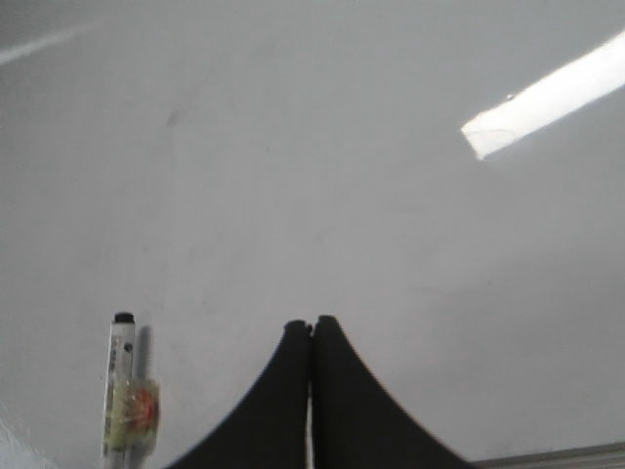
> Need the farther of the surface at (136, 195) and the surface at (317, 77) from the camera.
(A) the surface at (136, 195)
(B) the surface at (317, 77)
A
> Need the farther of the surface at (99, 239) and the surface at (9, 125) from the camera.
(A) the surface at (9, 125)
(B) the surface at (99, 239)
A
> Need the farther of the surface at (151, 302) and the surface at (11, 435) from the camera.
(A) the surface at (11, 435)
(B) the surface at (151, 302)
A
